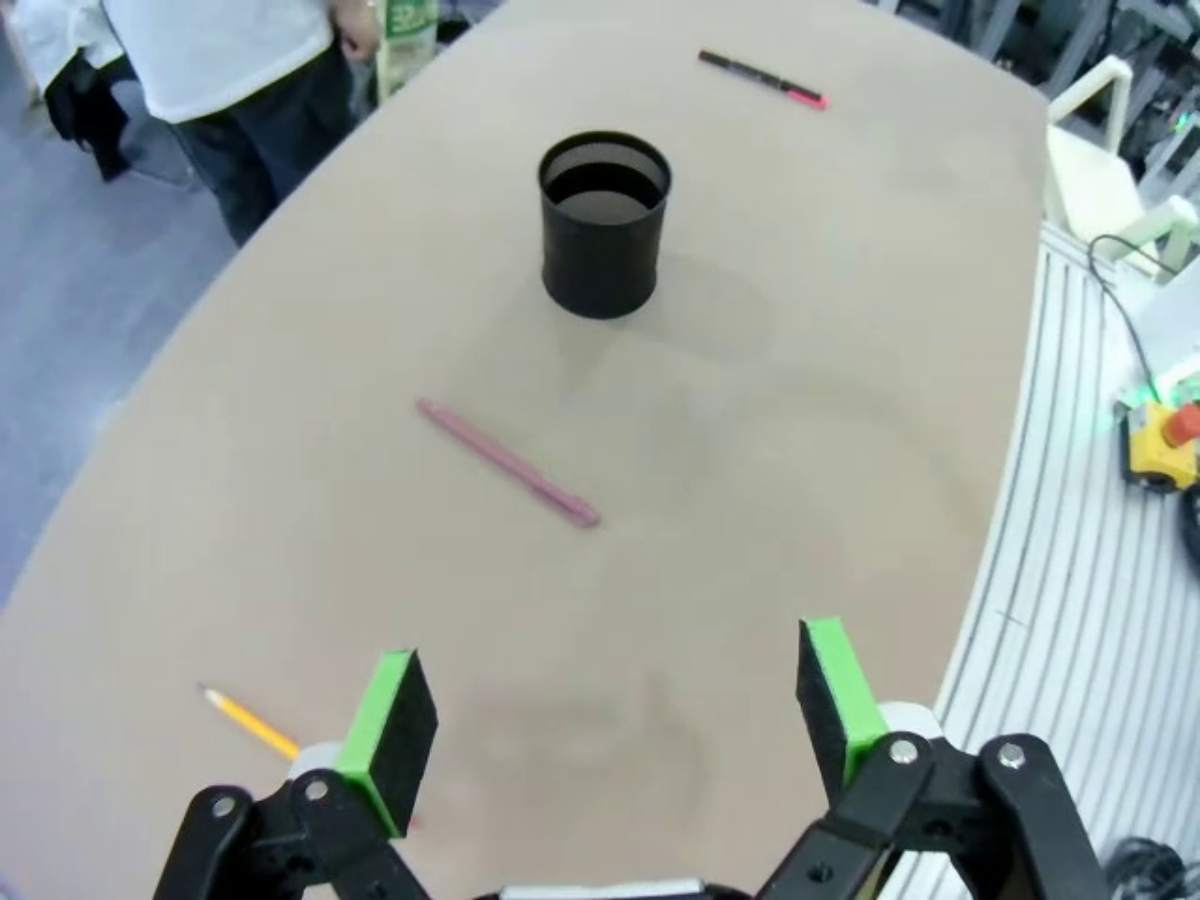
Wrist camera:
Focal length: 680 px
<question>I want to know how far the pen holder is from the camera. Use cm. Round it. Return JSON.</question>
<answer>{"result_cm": 43}</answer>
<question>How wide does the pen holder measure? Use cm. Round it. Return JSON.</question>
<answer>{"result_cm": 7}</answer>
